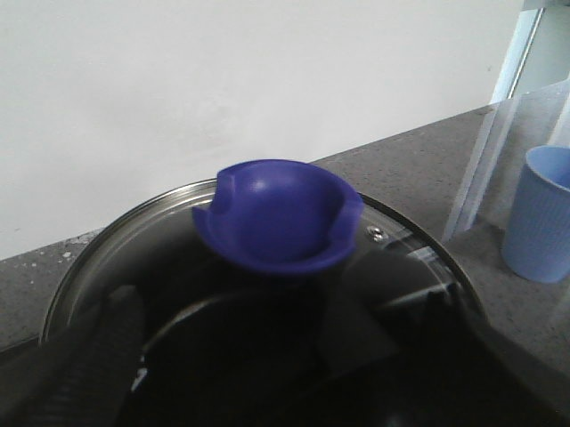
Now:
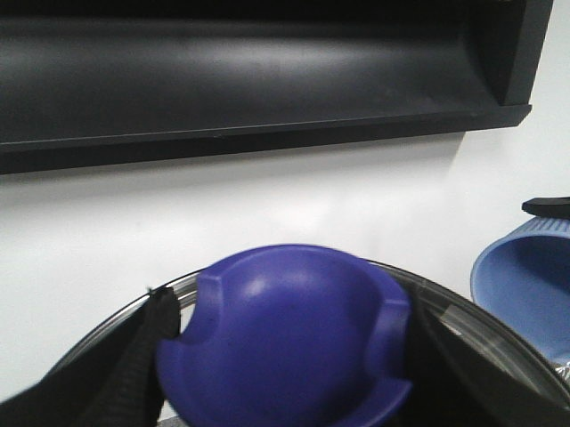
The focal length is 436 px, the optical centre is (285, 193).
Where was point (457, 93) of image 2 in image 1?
out of view
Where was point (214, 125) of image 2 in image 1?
out of view
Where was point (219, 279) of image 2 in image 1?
moved
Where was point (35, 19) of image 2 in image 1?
out of view
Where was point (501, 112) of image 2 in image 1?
out of view
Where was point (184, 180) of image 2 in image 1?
out of view
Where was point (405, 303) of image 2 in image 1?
on the gripper
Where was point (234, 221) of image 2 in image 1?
out of view
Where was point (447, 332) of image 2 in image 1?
on the gripper
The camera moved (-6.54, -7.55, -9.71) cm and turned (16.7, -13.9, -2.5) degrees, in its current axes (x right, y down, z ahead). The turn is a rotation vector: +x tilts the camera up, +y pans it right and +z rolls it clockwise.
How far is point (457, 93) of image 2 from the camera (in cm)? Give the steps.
Same point in image 1: out of view, so can't triangulate
Depth by eye ≈ 44.6 cm
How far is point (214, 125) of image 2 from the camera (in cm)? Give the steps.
Same point in image 1: out of view, so can't triangulate
Depth by eye ≈ 34.7 cm
